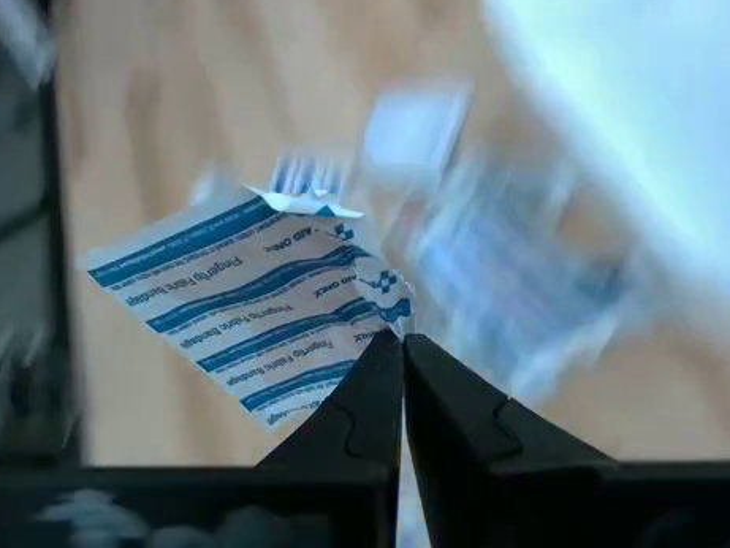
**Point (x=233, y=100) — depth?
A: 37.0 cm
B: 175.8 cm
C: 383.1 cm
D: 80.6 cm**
A

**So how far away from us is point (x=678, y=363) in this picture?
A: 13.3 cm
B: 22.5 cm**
B

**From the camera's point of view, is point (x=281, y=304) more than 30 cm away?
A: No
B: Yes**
A

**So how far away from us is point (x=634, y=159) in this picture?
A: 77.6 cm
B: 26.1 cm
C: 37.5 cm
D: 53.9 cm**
B

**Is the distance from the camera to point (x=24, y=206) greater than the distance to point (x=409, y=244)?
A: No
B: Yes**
B

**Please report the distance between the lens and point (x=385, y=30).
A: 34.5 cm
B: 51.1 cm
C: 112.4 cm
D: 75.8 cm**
A

